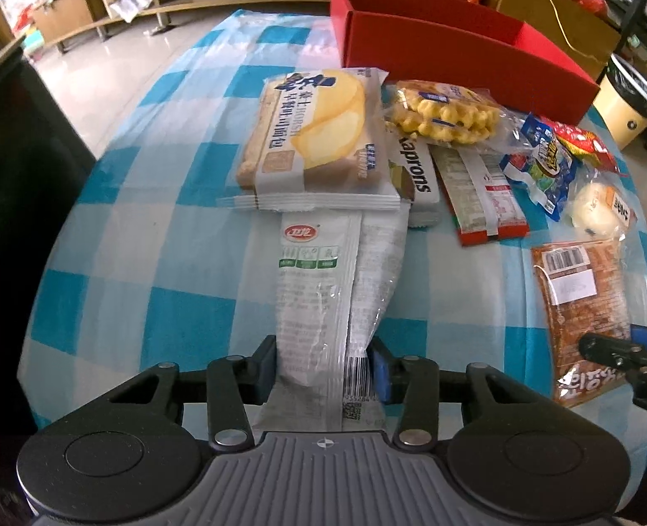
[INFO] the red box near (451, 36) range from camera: 19cm.
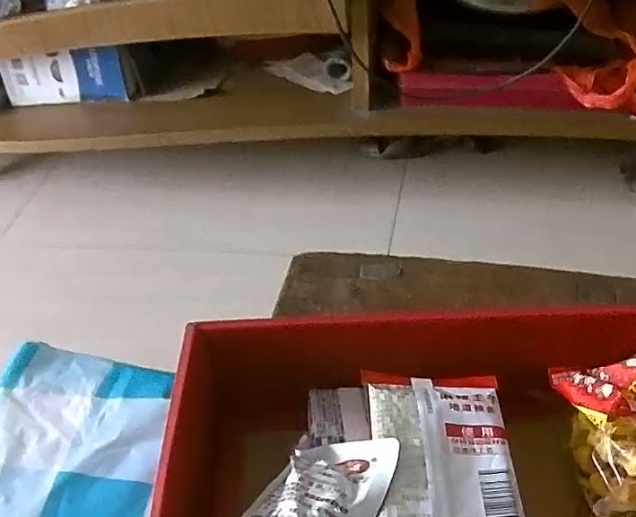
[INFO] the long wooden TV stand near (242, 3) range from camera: 73cm.
